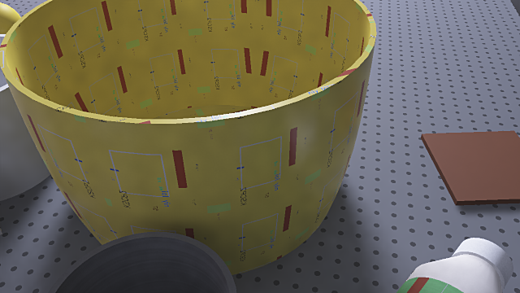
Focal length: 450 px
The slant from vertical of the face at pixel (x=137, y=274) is 4°.
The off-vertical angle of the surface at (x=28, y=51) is 0°.
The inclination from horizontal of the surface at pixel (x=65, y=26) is 89°.
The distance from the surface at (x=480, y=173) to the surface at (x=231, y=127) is 23.9 cm.
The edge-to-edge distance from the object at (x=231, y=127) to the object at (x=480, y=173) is 7.9 cm.
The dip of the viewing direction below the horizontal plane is 39°.
